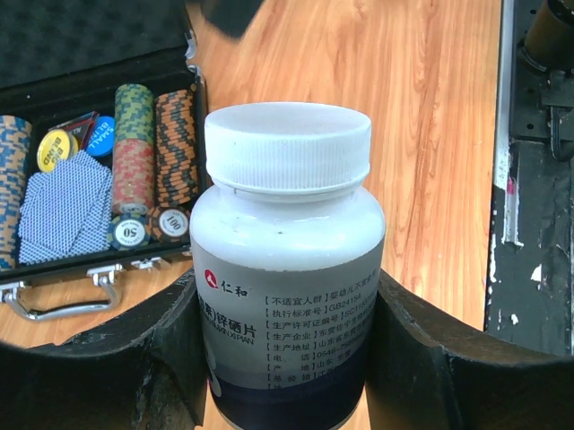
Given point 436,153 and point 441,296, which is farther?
point 436,153

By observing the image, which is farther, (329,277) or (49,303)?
(49,303)

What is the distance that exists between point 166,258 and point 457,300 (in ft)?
0.837

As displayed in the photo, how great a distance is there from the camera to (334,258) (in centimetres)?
8.1

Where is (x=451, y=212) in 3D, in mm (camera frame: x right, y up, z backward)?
(150, 2, -350)

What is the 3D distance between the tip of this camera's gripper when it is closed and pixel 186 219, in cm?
23.9

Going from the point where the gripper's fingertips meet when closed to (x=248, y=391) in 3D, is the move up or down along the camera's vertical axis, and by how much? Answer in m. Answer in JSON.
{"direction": "down", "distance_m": 0.025}

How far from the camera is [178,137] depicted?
38.0cm

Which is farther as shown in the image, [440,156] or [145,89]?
[145,89]

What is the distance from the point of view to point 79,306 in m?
0.366

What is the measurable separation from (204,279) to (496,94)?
39.6 cm

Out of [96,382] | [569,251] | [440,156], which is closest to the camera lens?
[96,382]

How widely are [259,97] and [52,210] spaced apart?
0.242 m

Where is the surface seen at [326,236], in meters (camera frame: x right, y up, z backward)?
(0.008, -0.004, -0.081)

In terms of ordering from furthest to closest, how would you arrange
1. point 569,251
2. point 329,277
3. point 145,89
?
point 145,89
point 569,251
point 329,277

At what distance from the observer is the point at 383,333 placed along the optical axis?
0.102 m

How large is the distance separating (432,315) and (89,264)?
334 millimetres

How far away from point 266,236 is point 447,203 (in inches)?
12.31

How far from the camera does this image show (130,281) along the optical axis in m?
0.376

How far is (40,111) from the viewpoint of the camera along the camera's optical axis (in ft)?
1.408

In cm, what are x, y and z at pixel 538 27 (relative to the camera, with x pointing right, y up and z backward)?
(23.2, 17.3, -35.1)

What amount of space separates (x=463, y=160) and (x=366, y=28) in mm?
192

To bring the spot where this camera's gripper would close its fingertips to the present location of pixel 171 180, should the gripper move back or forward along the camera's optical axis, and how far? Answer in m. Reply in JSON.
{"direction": "forward", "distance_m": 0.213}

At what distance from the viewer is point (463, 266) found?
33.2 centimetres

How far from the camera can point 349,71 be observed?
420 millimetres

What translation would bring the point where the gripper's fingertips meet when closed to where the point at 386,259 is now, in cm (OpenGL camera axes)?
(8.7, -2.1, -19.5)

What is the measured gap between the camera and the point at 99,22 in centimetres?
39.9
